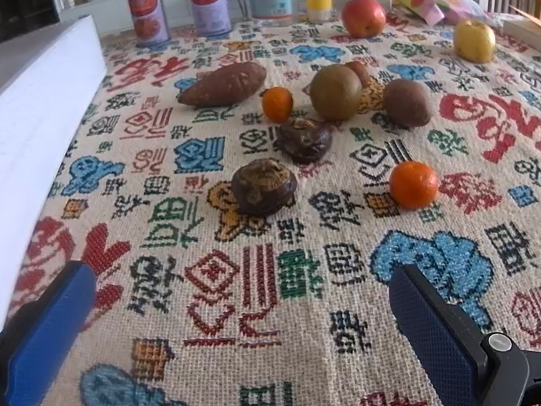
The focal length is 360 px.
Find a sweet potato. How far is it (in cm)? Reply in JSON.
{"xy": [233, 82], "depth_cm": 34.3}
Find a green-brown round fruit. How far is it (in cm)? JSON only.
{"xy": [335, 90], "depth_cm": 28.9}
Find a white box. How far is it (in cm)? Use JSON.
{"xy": [1, 127], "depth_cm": 21.8}
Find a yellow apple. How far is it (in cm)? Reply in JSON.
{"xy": [473, 41], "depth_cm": 37.5}
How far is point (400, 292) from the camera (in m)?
0.101
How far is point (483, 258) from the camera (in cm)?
16.8
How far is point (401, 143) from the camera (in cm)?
27.2
